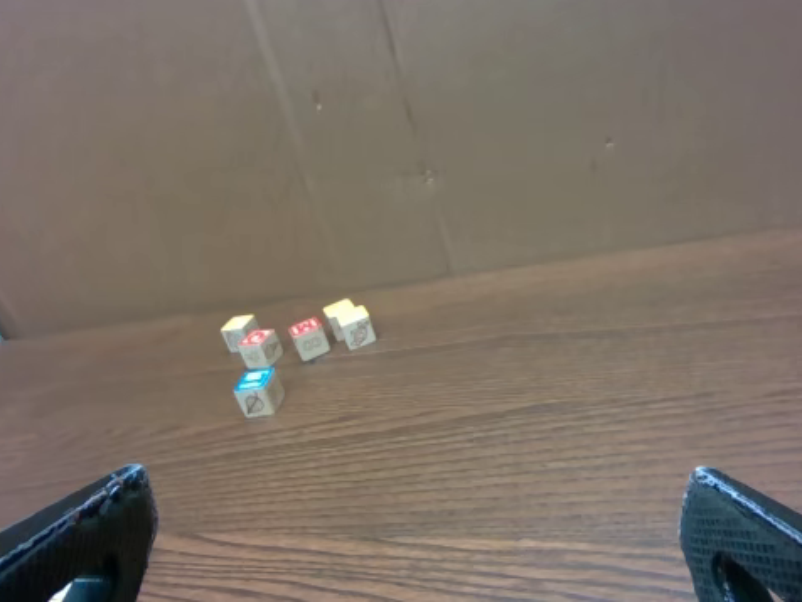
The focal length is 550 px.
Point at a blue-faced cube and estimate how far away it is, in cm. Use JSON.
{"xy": [260, 390], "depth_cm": 47.3}
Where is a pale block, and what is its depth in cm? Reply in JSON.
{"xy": [305, 331], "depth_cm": 54.7}
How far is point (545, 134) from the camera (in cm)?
55.7
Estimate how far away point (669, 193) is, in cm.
55.4
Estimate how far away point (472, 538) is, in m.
0.311
